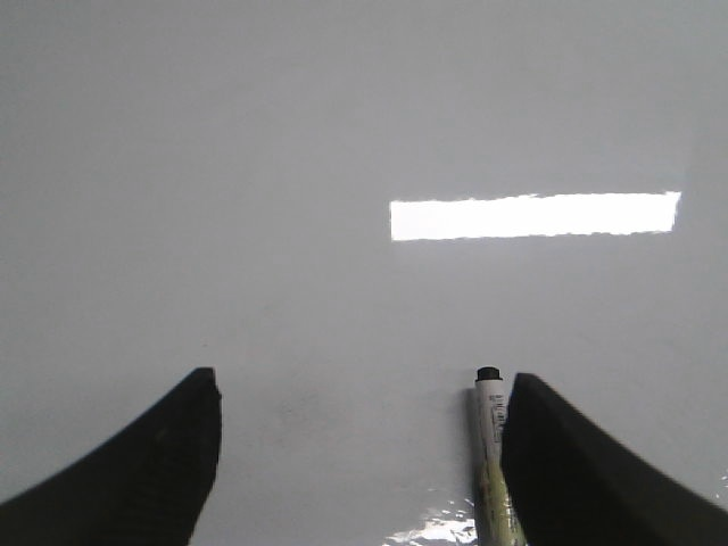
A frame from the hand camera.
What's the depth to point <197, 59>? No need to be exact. Somewhere near 42 cm.
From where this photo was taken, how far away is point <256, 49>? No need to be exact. Approximately 43 cm.
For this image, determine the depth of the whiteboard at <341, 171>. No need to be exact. The whiteboard at <341, 171> sits about 40 cm away.
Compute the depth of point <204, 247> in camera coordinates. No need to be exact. That's 37 cm.
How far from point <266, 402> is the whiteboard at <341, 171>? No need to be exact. Around 16 cm.
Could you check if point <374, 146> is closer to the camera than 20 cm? No.
